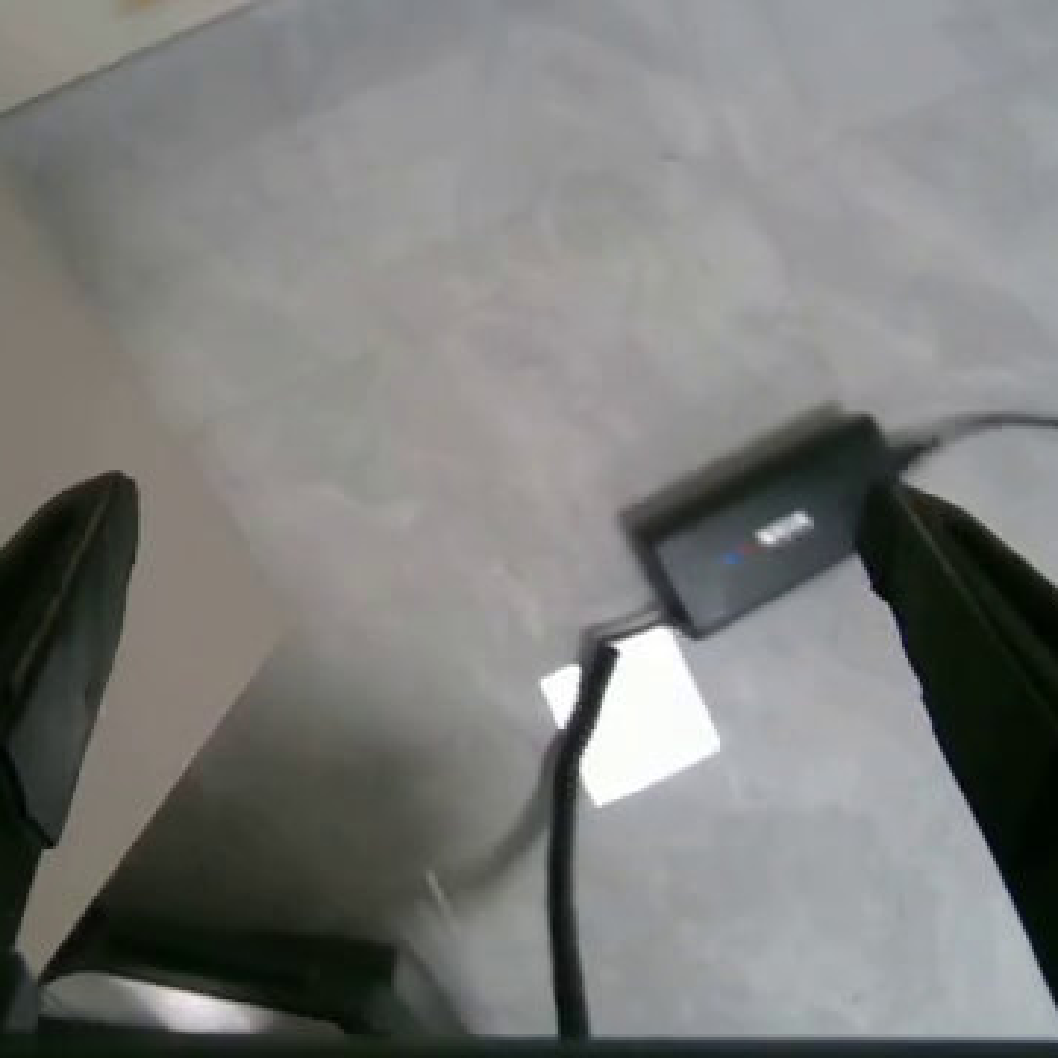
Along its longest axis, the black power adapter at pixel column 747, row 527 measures 21.0 cm.
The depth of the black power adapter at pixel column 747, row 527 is 72.0 cm.
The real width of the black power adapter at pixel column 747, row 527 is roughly 10.7 cm.
